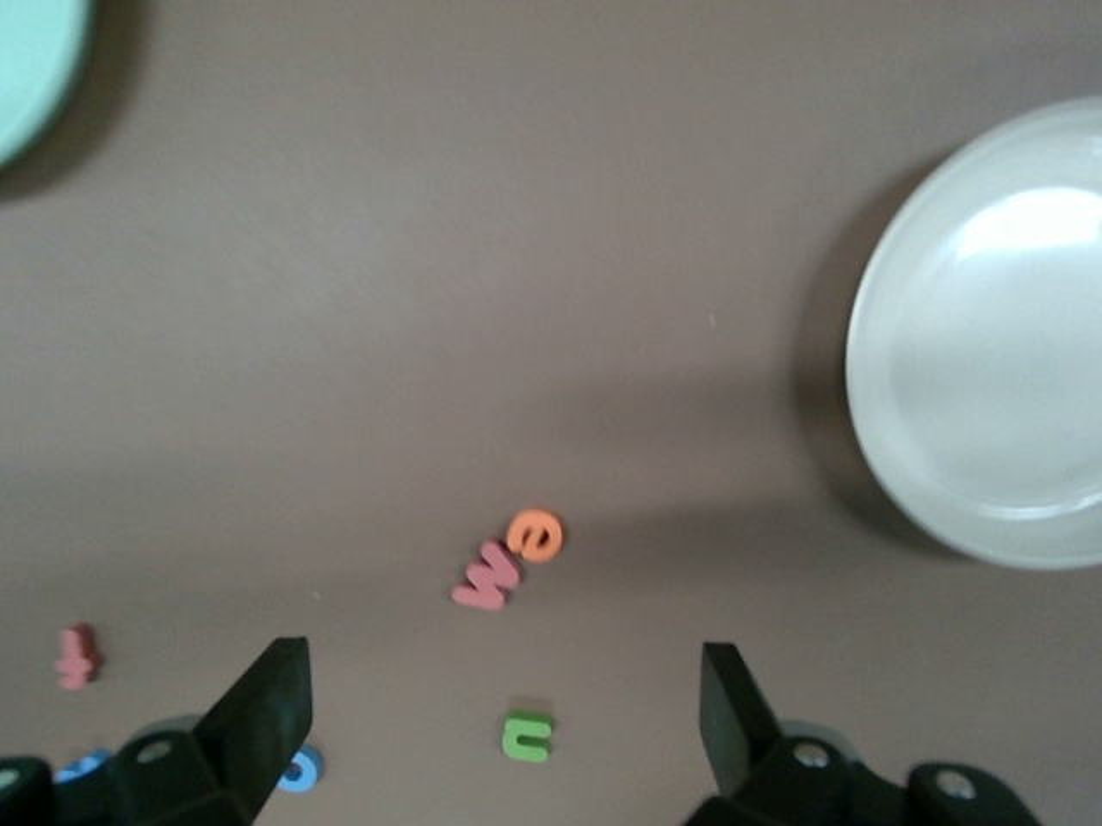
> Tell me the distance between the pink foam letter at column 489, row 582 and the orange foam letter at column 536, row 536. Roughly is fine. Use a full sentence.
As the crow flies, the pink foam letter at column 489, row 582 to the orange foam letter at column 536, row 536 is 3 centimetres.
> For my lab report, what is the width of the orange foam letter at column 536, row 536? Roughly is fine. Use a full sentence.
Edge to edge, the orange foam letter at column 536, row 536 spans 3 centimetres.
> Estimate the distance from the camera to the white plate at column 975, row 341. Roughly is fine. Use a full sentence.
The distance between the lens and the white plate at column 975, row 341 is 31 centimetres.
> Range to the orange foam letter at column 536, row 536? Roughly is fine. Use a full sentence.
The orange foam letter at column 536, row 536 lies at roughly 32 centimetres from the camera.
